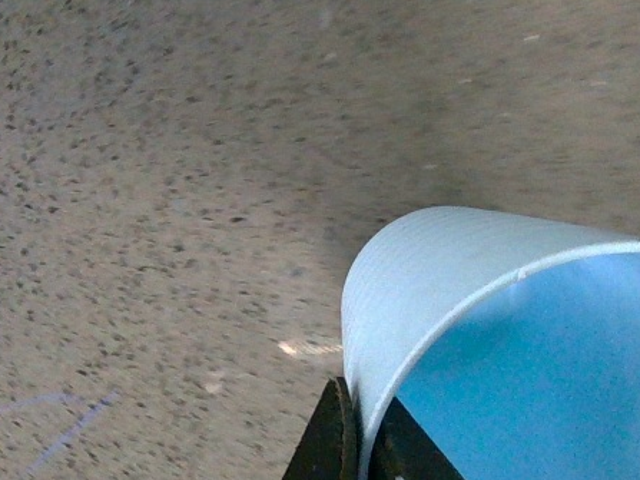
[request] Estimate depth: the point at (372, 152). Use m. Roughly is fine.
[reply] I'd estimate 0.20 m.
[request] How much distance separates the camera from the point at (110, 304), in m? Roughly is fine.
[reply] 0.18 m from the camera.
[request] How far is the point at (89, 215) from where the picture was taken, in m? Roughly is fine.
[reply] 0.18 m or so.
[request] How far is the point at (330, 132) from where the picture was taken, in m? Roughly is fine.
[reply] Around 0.20 m.
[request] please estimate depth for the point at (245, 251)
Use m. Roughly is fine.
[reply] The camera is 0.19 m from the point at (245, 251).
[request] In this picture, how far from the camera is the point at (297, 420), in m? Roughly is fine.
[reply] 0.20 m.
